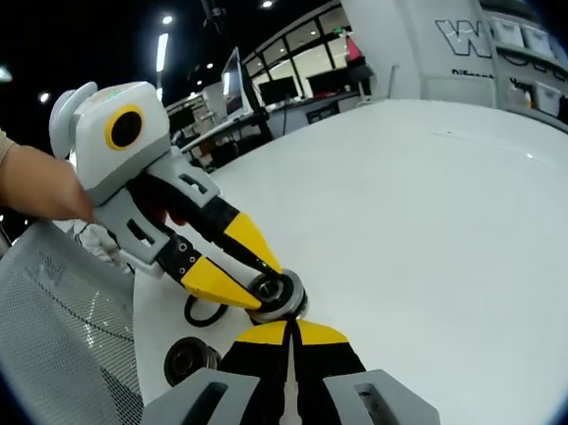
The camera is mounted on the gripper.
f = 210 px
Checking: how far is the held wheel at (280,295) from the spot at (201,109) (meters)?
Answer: around 4.235 m
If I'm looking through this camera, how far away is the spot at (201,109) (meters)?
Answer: around 3.464 m
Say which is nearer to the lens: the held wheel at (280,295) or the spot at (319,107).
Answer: the held wheel at (280,295)
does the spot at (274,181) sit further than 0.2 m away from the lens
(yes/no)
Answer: yes
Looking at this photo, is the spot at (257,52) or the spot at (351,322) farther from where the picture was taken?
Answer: the spot at (257,52)
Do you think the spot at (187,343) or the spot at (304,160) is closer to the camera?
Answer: the spot at (187,343)
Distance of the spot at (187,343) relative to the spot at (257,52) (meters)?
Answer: around 4.353 m
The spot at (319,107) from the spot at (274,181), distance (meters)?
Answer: around 1.767 m
